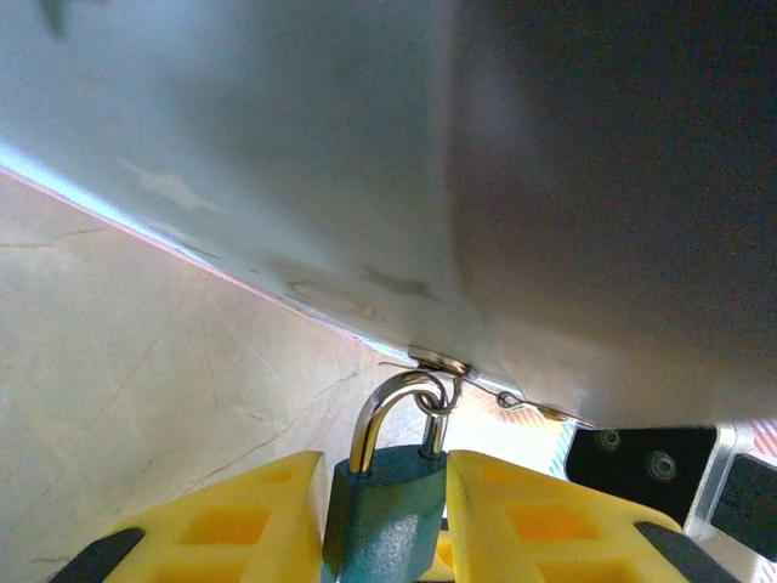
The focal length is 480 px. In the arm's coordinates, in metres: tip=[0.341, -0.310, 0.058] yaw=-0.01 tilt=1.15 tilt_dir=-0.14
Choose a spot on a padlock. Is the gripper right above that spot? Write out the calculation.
Padlock: at (379, 516)
Spot straight below the gripper: (385, 473)
Error right in the image ≈ -0.008 m
Error up in the image ≈ -0.001 m
Image right, in the arm's axes = (cos(yaw), sin(yaw)) = (cos(-0.01), sin(-0.01)) = (1.000, -0.010)
Image up, in the arm's axes = (-sin(yaw), cos(yaw)) = (0.010, 1.000)
Move = error right × image right + error up × image up = -0.008 × (1.000, -0.010) + (-0.001) × (0.010, 1.000) = (-0.008, -0.001) m
Goal = tip + move = (0.341, -0.310) + (-0.008, -0.001) = (0.333, -0.311) m
Length of the move = √((-0.008)² + (-0.001)²) = 0.008 m
Lined up (within 0.02 m)? 0.008 < 0.02, so yes
